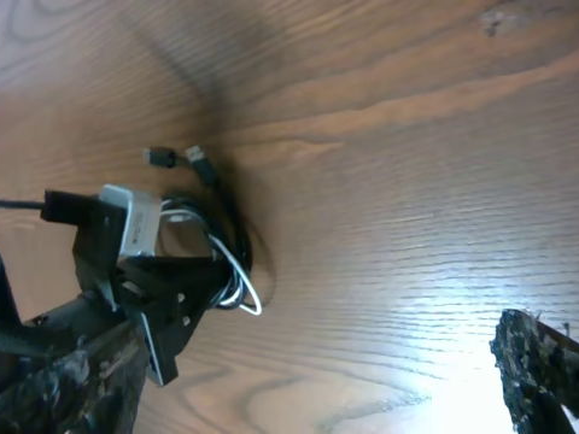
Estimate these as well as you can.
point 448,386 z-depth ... 254 mm
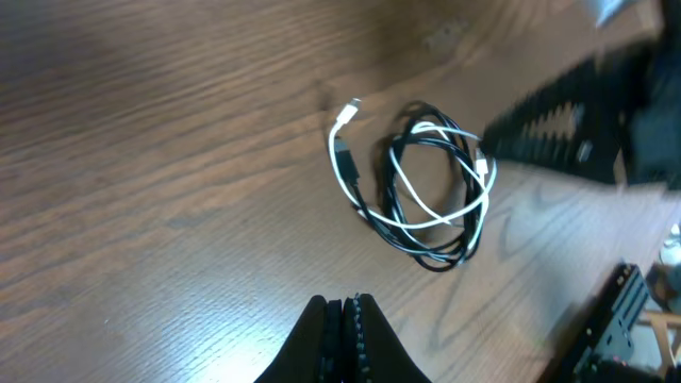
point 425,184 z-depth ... 359 mm
